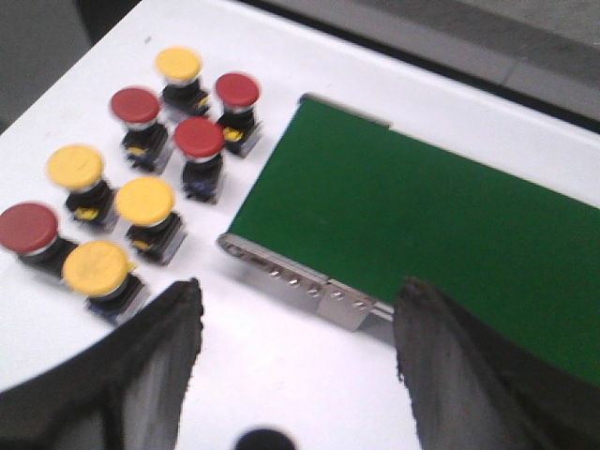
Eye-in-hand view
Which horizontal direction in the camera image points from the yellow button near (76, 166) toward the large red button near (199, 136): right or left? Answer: right
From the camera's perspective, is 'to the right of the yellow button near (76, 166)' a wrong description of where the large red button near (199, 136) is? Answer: no
